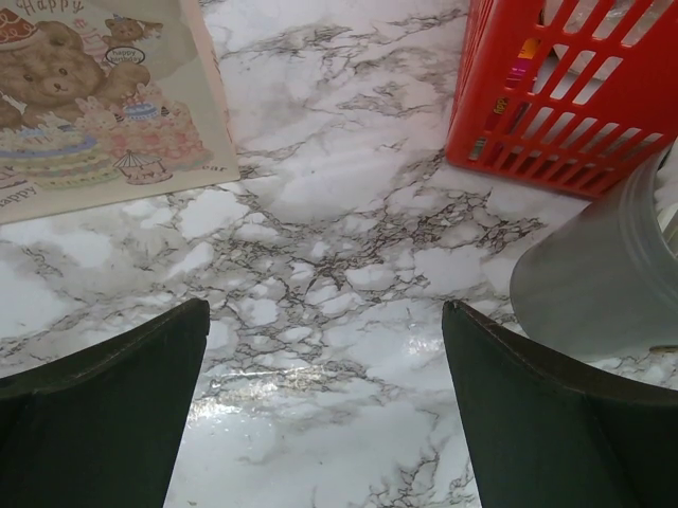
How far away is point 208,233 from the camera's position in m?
0.348

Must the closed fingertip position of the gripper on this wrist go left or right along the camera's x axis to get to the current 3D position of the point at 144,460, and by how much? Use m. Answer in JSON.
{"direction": "left", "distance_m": 0.043}

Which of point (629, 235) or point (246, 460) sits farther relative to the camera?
point (246, 460)

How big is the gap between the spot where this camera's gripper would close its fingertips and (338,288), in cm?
19.0

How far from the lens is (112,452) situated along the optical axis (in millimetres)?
89

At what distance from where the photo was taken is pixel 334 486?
291 mm

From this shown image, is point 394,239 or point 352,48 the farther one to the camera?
point 352,48

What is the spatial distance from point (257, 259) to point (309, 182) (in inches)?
3.31

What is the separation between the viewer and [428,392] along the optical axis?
31.5 centimetres

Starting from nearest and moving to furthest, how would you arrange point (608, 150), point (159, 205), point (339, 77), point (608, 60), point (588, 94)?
point (608, 60) < point (588, 94) < point (608, 150) < point (159, 205) < point (339, 77)

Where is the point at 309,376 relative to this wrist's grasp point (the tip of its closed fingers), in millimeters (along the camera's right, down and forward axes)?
(-18, 70, 166)

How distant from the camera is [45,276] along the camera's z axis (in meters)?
0.328

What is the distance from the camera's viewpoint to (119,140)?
286 mm

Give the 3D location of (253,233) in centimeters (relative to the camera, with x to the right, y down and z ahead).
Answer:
(-7.4, -2.2, 35.0)

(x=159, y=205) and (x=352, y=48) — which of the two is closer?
(x=159, y=205)

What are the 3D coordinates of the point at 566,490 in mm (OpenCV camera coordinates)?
(39, 40, 72)

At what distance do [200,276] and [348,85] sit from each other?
232 mm

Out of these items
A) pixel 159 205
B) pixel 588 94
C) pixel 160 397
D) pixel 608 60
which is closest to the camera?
pixel 160 397

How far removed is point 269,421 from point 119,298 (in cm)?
15.3

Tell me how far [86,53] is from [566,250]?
30.7 cm

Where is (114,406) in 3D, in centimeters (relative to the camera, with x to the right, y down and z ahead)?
(-5.0, 3.2, 9.0)

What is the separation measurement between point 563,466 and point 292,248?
0.292 m

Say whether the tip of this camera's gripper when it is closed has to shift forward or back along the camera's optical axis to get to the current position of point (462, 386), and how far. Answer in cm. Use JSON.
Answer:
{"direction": "back", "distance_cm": 2.1}

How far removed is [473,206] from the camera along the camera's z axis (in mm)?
370

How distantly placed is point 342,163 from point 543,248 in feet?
0.600

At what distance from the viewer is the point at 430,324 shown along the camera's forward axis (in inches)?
13.10

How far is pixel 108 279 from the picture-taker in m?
0.330
